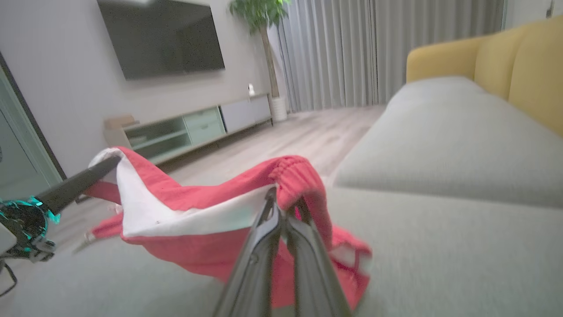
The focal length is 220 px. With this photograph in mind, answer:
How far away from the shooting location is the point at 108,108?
186.8 cm

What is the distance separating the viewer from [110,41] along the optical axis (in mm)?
1816

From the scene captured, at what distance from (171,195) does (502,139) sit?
754mm

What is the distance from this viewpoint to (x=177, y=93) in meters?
2.37

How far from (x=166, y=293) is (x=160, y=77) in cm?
251.4

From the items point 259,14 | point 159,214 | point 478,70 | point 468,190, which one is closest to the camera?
point 159,214

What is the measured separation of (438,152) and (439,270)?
41.7 cm

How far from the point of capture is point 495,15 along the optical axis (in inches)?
91.24

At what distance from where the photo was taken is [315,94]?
150.30 inches

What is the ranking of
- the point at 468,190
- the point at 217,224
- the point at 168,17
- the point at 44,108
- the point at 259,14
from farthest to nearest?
the point at 259,14, the point at 168,17, the point at 44,108, the point at 468,190, the point at 217,224

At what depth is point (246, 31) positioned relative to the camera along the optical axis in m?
3.12

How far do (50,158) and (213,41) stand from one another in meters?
2.02

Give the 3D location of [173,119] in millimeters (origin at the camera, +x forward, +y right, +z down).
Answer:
(2088, -1044, -555)

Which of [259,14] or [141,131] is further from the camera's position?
[259,14]

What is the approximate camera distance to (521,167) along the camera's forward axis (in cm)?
42.3

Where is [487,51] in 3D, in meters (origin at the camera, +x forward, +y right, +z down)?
(1.527, 1.531, -0.932)

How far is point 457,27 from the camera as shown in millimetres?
2542

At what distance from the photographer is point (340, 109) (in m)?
3.51

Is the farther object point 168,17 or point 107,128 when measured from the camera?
point 168,17

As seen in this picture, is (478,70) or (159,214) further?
(478,70)

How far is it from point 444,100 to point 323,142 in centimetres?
110.3

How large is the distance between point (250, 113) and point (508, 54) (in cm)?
236.7

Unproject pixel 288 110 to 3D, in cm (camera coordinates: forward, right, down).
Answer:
(416.5, 13.3, -127.1)
